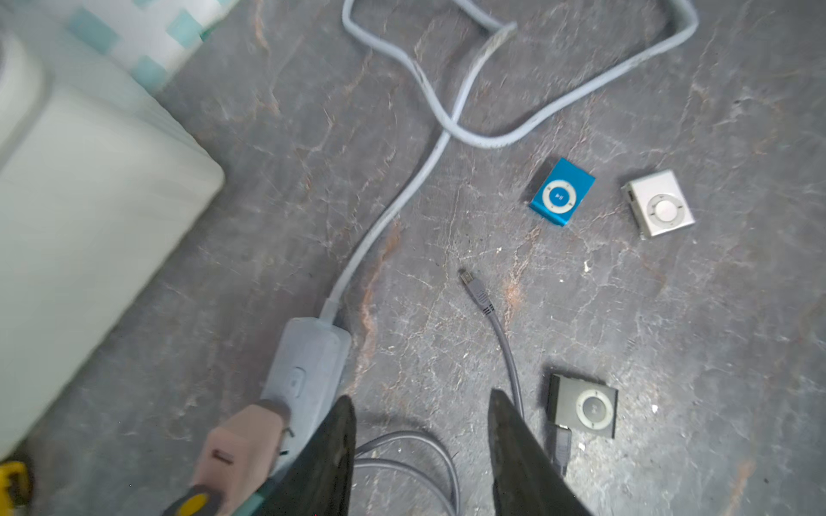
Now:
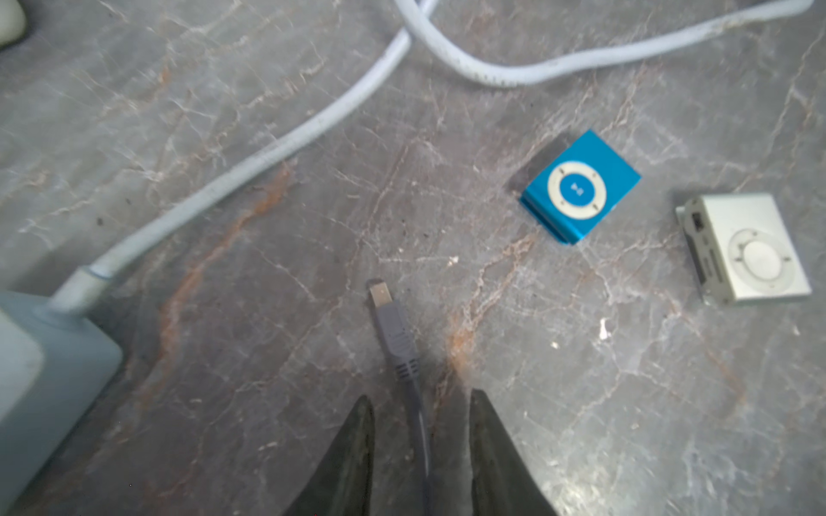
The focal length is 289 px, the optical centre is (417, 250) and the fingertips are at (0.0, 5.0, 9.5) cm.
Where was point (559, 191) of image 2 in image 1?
[549, 200]
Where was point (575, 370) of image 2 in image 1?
[574, 291]
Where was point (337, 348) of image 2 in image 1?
[450, 308]
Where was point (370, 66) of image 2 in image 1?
[428, 153]
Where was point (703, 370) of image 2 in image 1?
[642, 275]
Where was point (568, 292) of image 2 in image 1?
[564, 251]
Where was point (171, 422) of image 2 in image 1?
[383, 358]
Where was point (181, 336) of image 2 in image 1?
[373, 320]
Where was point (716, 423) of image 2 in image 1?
[651, 299]
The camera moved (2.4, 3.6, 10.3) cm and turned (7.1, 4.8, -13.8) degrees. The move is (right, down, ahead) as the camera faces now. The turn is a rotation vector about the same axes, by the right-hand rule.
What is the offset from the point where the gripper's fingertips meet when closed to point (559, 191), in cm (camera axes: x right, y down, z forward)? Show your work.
In image 1: (549, 200)
Lens distortion: small
Corrected for the turn = (549, 200) rotated by (-7.1, -4.8, 13.8) degrees = (524, 266)
Disparity in y = 266 - 191 = 75 px
Pixels from centre = 266 - 250 = 16 px
Depth = (focal length * move down - pixels from centre * move ahead) / disparity = (289 * 3.6 - 16 * 10.3) / 75 = (1040.4 - 164.8) / 75 = 875.6 / 75 = 11.7 cm
Right of the camera: about 5.8 cm
Down from the camera: about -2.2 cm
From the fingertips = (right, down, depth) - fingertips = (5.8, -2.2, 11.7) - (0.0, 5.0, 9.5) = (5.8, -7.2, 2.2) cm
Between the fingers? no
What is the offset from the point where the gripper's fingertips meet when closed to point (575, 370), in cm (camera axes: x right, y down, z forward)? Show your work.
In image 1: (574, 291)
Lens distortion: small
Corrected for the turn = (574, 291) rotated by (-7.1, -4.8, 13.8) degrees = (530, 359)
Disparity in x = 530 - 575 = -45 px
Pixels from centre = 530 - 417 = 113 px
Depth = (focal length * move right - pixels from centre * move ahead) / disparity = (289 * 2.4 - 113 * 10.3) / (-45) = (693.6 - 1163.9) / (-45) = -470.3 / (-45) = 10.5 cm
Right of the camera: about 5.8 cm
Down from the camera: about 4.1 cm
From the fingertips = (right, down, depth) - fingertips = (5.8, 4.1, 10.5) - (0.0, 5.0, 9.5) = (5.8, -0.9, 1.0) cm
Between the fingers? no
